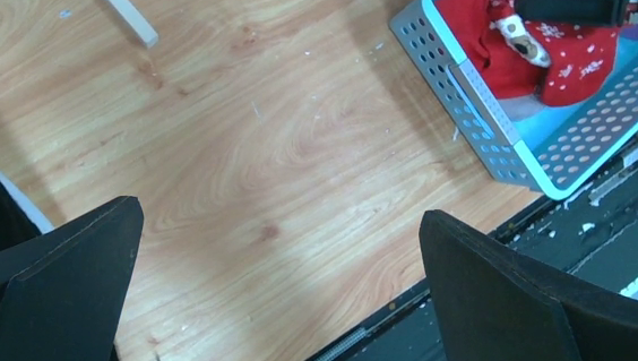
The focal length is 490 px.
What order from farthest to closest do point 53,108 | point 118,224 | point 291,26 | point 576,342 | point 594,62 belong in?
point 594,62, point 291,26, point 53,108, point 118,224, point 576,342

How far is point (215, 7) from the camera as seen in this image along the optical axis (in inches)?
15.98

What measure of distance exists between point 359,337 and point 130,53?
0.324m

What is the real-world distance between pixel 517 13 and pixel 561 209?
21.3cm

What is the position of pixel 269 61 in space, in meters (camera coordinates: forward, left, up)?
(0.423, 0.044, 0.105)

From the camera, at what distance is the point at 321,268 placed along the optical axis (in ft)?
1.459

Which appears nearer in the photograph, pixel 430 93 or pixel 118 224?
pixel 118 224

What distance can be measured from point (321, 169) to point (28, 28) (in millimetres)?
268

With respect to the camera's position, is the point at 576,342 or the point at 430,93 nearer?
the point at 576,342

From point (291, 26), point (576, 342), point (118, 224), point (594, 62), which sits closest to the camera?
point (576, 342)

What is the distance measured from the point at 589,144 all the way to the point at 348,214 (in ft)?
0.733

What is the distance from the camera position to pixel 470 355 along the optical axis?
4.48 inches

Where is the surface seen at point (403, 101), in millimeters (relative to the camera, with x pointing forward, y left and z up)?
(463, -78, 75)

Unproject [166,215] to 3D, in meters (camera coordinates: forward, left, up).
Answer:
(0.400, 0.127, -0.029)

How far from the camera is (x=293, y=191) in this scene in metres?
0.434

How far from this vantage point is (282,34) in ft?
1.395

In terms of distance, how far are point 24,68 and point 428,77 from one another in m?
0.347

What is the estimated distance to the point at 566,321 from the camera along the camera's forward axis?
0.077 metres

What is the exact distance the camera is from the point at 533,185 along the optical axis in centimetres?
42.8

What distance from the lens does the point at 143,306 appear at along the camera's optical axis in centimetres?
39.8

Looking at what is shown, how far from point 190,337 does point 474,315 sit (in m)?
0.347

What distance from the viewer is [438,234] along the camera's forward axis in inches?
5.35

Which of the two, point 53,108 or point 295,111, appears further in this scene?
point 295,111
